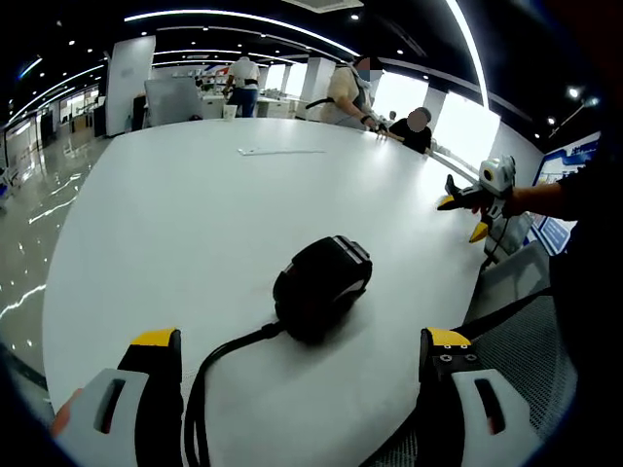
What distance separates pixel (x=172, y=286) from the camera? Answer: 0.186 meters.
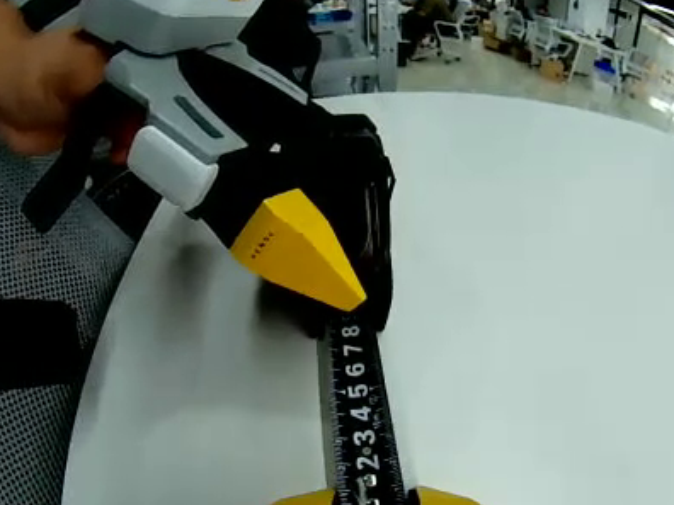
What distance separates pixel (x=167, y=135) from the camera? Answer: 0.108 meters.
